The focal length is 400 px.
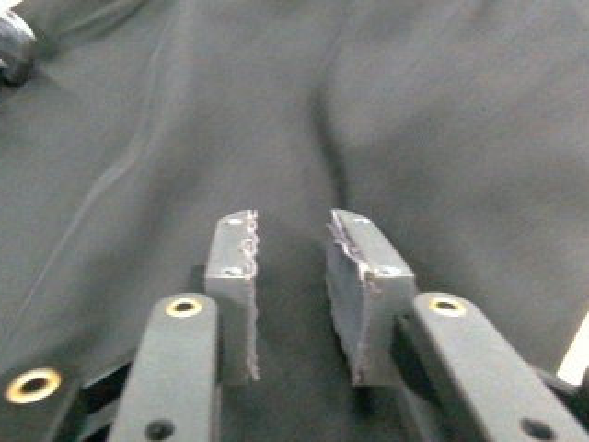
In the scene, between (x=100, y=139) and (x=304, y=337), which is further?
(x=100, y=139)

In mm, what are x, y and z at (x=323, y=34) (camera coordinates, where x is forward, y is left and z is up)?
(199, -14, 92)

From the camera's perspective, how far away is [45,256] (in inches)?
5.83

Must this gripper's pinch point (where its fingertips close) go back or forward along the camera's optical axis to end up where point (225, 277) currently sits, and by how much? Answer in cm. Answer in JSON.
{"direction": "back", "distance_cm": 3.8}

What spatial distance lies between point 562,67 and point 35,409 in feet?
0.685

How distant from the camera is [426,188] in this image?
147 mm

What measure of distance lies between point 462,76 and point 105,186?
0.517 feet

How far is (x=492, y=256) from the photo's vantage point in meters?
0.128

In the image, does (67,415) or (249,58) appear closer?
(67,415)

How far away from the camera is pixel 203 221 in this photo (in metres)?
0.158

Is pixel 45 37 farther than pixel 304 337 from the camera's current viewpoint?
Yes

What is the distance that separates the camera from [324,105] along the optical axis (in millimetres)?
178

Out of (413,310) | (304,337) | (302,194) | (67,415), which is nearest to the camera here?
(67,415)

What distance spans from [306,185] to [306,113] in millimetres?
37

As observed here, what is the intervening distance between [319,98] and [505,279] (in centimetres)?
10.5

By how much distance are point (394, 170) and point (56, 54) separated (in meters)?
0.188

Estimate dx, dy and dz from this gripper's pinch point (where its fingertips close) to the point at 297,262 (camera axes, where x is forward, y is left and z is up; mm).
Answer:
(25, -2, -8)

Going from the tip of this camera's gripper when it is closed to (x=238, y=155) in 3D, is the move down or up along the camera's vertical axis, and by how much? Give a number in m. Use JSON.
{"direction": "up", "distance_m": 0.035}

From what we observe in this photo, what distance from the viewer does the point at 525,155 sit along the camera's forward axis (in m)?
0.147

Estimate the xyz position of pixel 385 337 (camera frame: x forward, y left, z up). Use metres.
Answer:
(0.078, -0.017, -0.022)

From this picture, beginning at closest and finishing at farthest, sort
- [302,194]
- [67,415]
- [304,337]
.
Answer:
[67,415], [304,337], [302,194]

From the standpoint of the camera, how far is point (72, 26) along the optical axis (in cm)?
21.1

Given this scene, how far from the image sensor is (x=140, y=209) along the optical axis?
15.5 cm

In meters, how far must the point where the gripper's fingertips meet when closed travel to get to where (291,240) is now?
0.033

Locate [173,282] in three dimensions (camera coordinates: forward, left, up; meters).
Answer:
(0.139, 0.043, -0.022)

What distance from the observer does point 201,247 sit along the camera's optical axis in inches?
5.88

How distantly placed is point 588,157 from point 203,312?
14.0 centimetres
